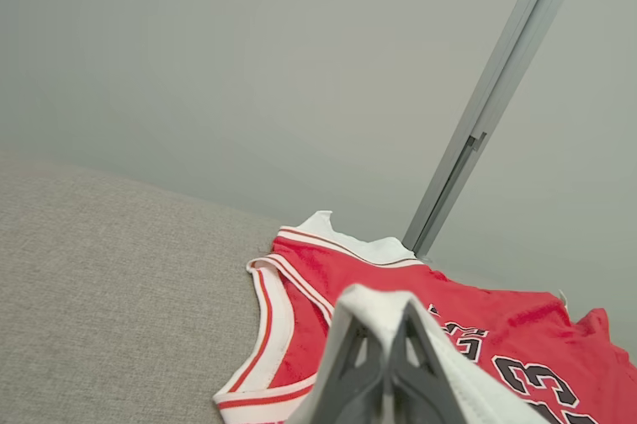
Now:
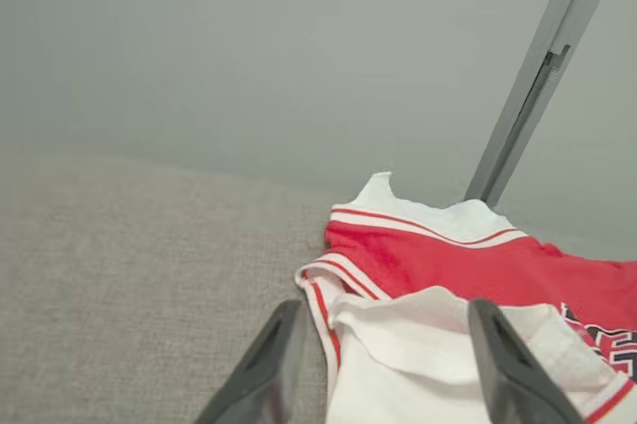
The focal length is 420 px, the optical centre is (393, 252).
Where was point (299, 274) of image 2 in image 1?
[250, 264]
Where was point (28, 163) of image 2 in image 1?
[57, 172]
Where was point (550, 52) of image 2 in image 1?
[471, 136]
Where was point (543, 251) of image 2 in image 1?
[432, 275]
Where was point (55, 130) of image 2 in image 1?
[55, 151]
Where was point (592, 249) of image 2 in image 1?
[478, 282]
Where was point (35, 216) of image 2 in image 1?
[67, 208]
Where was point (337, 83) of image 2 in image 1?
[300, 140]
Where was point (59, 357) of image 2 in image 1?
[90, 287]
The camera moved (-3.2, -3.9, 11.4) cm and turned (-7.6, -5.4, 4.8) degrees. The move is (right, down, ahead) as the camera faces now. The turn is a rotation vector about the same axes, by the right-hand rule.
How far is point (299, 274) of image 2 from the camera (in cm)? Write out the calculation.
In image 1: (250, 264)
Lens distortion: small
Corrected for the turn = (250, 264) rotated by (7.6, 5.4, -4.8) degrees = (292, 219)
Parallax in y = 219 - 274 = -55 px
Pixels from centre = 219 - 252 = -33 px
Depth = (focal length * move down - pixels from centre * move ahead) / parallax = (420 * (-3.9) - (-33) * 11.4) / (-55) = (-1638 - (-376.2)) / (-55) = -1261.8 / (-55) = 22.9 cm
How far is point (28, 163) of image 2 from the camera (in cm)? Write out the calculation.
In image 1: (57, 172)
Lens distortion: too large to triangulate
Estimated depth ~ 26.5 cm
